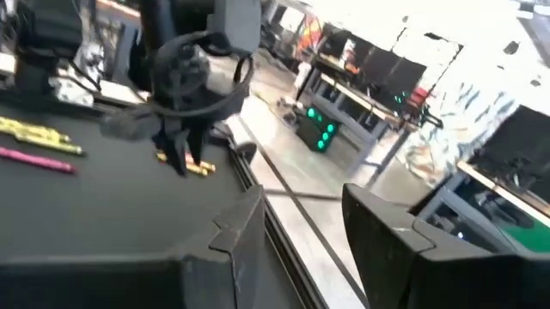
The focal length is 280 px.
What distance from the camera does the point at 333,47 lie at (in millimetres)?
3895

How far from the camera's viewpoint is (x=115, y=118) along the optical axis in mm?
263

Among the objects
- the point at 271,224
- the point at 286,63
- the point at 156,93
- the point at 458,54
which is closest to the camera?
the point at 156,93

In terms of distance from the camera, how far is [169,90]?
29.5cm

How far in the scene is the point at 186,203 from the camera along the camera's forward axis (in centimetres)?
43.3

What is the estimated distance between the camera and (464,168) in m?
2.620

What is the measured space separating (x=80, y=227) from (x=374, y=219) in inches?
13.99

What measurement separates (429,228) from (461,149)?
4.858 m

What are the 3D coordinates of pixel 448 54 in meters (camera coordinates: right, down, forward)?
(2.165, -1.226, 3.443)

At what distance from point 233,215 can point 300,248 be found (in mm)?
1845

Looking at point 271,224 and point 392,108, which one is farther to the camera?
point 392,108

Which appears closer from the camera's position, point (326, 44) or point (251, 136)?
point (251, 136)

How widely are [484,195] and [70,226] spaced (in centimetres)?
323.1

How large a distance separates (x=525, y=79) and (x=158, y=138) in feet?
16.107

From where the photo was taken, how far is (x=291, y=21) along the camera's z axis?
473.4cm

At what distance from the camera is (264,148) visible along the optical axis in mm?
2927

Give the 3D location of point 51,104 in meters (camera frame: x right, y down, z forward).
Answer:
(-0.382, -0.083, 0.472)

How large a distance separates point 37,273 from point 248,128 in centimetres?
319.9

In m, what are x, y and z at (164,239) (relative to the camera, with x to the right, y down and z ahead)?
(-0.141, 0.112, 0.357)

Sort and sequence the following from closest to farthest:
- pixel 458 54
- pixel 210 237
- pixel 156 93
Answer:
pixel 210 237, pixel 156 93, pixel 458 54

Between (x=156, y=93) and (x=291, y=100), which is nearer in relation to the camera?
(x=156, y=93)

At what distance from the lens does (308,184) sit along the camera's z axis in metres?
2.690

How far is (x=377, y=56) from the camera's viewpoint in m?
3.671
